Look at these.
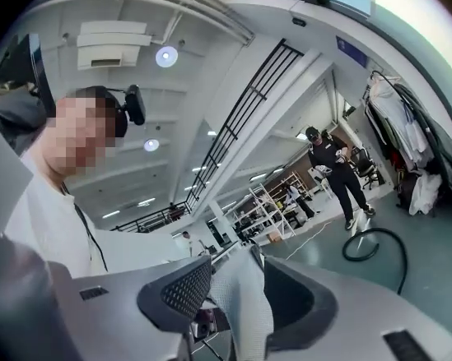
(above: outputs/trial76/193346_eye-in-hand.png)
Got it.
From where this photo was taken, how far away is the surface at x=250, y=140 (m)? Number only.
2.7
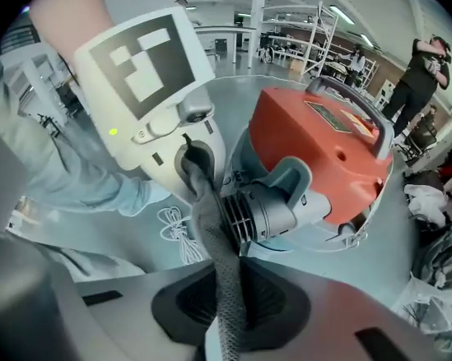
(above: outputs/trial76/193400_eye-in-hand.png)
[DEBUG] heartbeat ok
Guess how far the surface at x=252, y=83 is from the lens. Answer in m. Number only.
1.2
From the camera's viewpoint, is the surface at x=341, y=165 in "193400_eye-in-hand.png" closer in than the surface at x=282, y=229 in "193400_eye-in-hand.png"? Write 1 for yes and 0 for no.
1
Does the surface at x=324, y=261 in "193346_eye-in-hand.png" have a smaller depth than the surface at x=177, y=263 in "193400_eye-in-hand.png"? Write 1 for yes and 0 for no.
0
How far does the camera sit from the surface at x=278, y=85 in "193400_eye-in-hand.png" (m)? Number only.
1.2
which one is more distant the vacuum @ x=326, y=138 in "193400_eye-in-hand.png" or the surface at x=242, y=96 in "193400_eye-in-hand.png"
surface at x=242, y=96 in "193400_eye-in-hand.png"
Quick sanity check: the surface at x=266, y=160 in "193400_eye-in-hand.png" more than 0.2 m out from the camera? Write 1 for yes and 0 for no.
0
